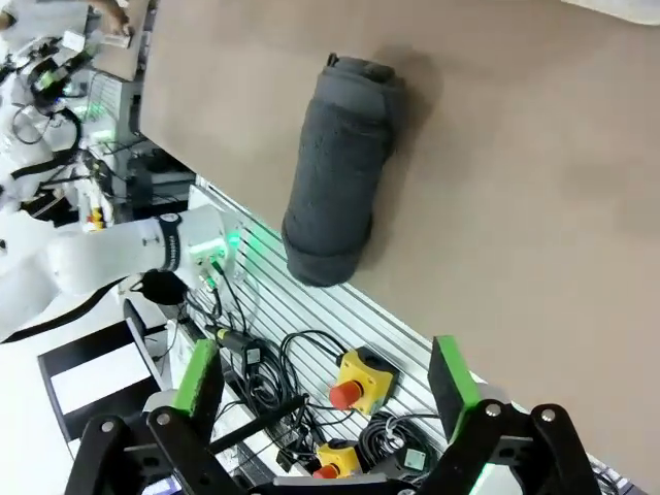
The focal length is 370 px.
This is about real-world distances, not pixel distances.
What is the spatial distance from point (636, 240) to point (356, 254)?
0.234 meters

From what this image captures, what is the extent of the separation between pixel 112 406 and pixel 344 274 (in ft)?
2.928

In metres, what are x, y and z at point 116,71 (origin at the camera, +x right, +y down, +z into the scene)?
(-1.026, -0.874, 1.434)

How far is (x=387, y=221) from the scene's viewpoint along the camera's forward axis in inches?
13.70

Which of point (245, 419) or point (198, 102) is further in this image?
point (245, 419)

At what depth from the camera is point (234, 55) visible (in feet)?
1.538

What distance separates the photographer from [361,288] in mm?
386

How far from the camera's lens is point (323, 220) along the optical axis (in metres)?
0.311

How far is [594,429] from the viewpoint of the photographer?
0.763 ft

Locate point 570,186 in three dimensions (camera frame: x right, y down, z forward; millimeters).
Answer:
(171, -49, 227)

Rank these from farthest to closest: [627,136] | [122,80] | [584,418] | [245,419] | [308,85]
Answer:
[122,80]
[245,419]
[308,85]
[584,418]
[627,136]

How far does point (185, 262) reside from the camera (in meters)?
0.765

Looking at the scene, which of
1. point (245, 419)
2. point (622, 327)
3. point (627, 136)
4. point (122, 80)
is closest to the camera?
point (627, 136)

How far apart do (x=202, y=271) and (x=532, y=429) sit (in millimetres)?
781

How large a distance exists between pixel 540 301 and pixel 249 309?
0.657 metres

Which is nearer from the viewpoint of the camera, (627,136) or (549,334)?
(627,136)

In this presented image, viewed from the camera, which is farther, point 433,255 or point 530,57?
point 433,255

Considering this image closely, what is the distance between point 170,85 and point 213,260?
38.1cm

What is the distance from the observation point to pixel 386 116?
27.0 centimetres

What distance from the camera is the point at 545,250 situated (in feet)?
0.820

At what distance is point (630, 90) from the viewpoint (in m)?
0.178

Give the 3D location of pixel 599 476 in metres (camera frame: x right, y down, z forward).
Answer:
(0.361, 0.298, 0.343)

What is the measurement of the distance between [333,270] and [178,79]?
512mm
